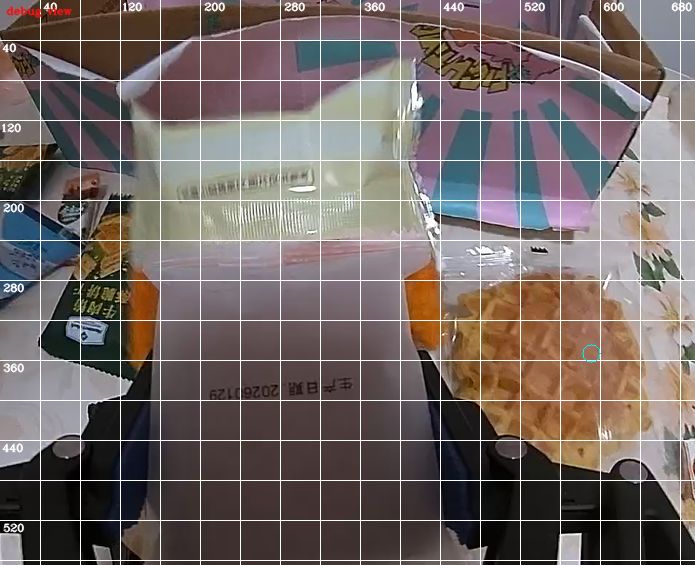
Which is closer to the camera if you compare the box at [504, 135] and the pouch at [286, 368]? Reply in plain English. Looking at the box at [504, 135] and the pouch at [286, 368], the camera sits closer to the pouch.
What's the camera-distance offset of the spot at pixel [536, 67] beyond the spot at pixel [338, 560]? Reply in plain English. The spot at pixel [536, 67] sits deeper in the scene than the spot at pixel [338, 560], by 7.0 centimeters.
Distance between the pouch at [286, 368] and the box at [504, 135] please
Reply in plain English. A straight line from the pouch at [286, 368] to the box at [504, 135] would be 14.1 centimeters long.
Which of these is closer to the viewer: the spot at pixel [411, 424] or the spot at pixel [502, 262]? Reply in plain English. Checking the spot at pixel [411, 424] against the spot at pixel [502, 262], the one with less depth is the spot at pixel [411, 424].
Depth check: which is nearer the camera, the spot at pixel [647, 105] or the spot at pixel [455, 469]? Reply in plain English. Between the spot at pixel [647, 105] and the spot at pixel [455, 469], the one more in the foreground is the spot at pixel [455, 469].
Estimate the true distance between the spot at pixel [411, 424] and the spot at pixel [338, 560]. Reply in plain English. Straight-line distance, the spot at pixel [411, 424] to the spot at pixel [338, 560]: 3.2 centimeters.
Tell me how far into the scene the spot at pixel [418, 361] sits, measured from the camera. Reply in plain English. As far as I can tell, the spot at pixel [418, 361] is 9.5 centimeters from the camera.
